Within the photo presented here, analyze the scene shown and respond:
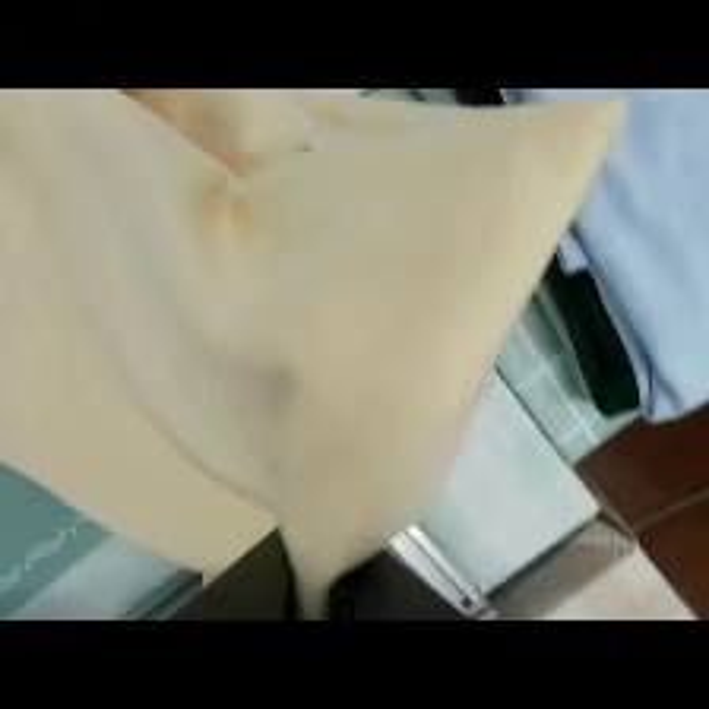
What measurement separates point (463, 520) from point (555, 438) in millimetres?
84

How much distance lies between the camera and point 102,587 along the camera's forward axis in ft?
1.50

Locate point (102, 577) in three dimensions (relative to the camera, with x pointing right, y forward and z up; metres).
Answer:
(-0.128, 0.454, -0.115)

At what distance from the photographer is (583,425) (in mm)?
496

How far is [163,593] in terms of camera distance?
0.47 m

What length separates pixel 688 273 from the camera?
469 mm

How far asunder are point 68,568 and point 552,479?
0.32m

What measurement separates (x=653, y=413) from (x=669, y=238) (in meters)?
0.12

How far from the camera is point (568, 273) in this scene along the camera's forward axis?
1.525ft

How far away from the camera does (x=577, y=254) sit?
1.512 ft

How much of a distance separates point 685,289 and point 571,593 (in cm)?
22.4

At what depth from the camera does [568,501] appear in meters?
0.51

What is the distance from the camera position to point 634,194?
44.9 centimetres

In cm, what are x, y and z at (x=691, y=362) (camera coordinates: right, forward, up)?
(25.7, 48.7, 2.2)

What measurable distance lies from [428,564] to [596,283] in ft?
0.71

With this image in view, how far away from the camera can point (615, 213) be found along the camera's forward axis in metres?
0.45

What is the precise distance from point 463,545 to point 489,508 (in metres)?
0.03

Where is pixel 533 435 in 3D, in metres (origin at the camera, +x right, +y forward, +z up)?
(0.152, 0.489, -0.027)
